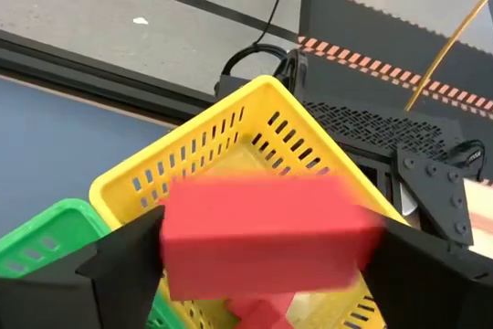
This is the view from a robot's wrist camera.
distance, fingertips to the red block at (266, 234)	3 cm
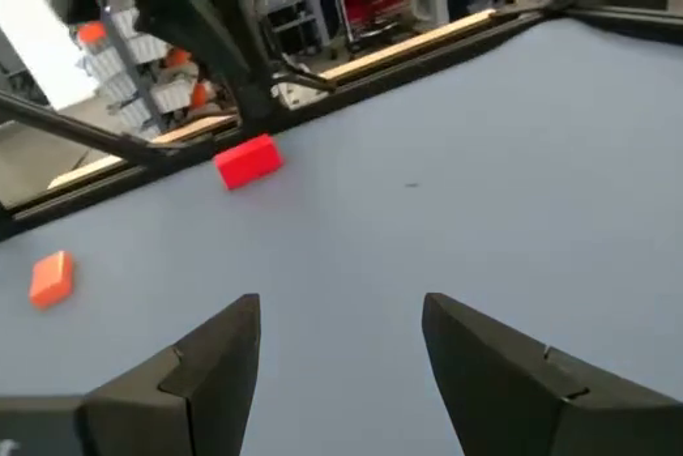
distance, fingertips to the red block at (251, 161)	32 cm
